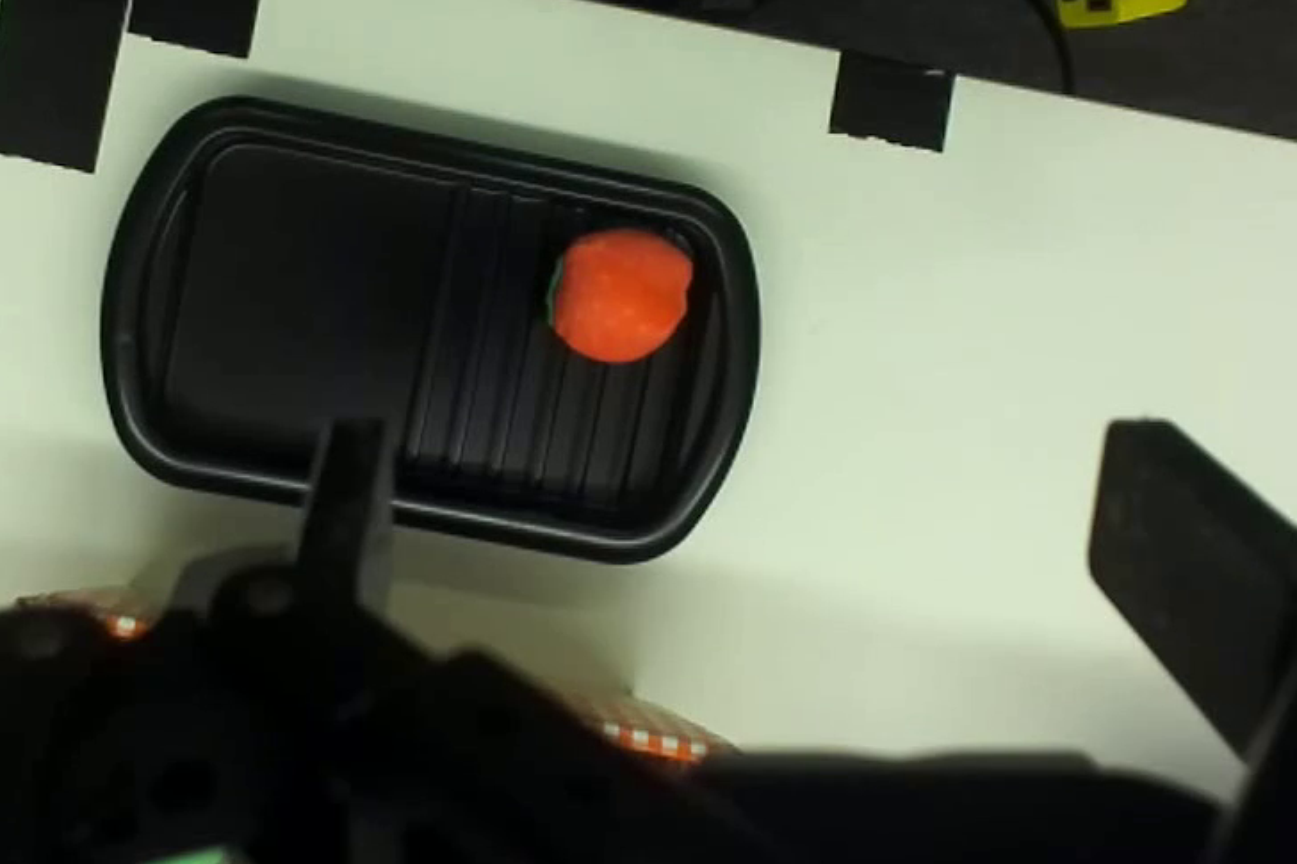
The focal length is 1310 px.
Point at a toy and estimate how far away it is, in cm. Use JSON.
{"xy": [624, 269], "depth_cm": 48.7}
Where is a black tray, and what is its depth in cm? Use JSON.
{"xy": [339, 243], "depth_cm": 53.6}
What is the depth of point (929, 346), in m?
0.551
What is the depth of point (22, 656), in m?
0.105
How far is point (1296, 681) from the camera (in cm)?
9.6
